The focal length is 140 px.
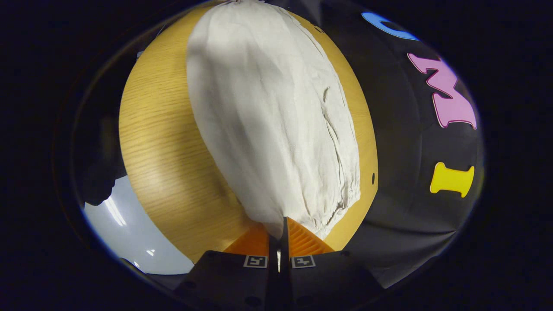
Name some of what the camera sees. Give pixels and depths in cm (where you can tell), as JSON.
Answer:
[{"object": "garment", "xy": [276, 129]}, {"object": "tabletop", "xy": [164, 142], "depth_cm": 8.4}]

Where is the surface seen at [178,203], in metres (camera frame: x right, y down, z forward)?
(-0.083, 0.042, 0.089)

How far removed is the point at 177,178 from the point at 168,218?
4.3 cm

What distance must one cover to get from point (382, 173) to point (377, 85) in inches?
20.51

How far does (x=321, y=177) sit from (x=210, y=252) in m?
0.174

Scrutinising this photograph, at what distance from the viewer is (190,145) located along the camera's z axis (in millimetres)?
99

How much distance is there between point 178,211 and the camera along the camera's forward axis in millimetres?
88

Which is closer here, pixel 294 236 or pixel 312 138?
pixel 294 236

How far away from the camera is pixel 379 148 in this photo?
1.872 feet

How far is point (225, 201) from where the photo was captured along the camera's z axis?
0.117 m

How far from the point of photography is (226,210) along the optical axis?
0.117 m

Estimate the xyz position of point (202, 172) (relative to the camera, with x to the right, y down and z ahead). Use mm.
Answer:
(-64, 14, 106)

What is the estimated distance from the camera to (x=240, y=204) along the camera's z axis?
4.98 inches

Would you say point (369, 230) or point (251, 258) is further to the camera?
point (369, 230)

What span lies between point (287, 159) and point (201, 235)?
0.421 feet

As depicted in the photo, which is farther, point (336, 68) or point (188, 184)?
point (336, 68)

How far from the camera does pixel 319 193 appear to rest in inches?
7.47

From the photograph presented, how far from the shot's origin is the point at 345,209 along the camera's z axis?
9.07 inches
